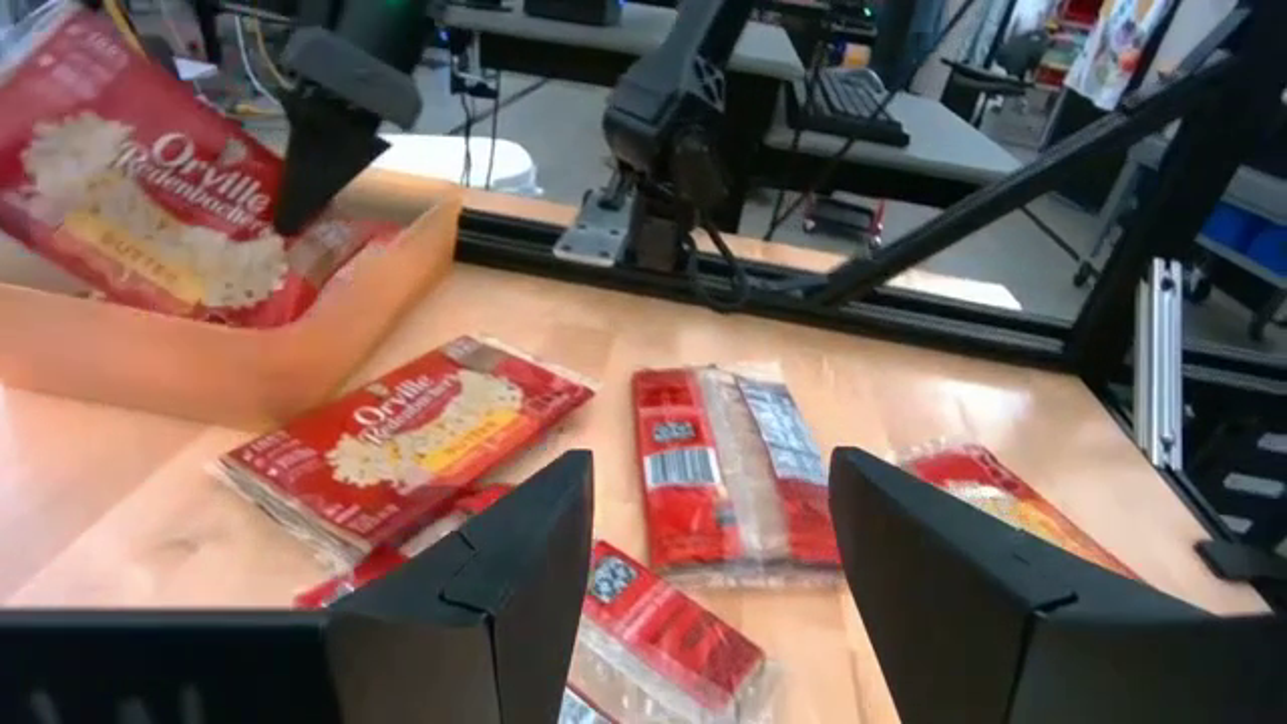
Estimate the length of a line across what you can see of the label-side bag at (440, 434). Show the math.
Physical span ≈ 17.3 cm
Edge pixels: (274, 518), (567, 371)
Span in pixels = √((567 − 274)² + (518 − 371)²) = 328 px
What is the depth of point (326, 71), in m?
0.280
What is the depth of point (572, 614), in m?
0.092
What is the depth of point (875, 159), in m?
0.796
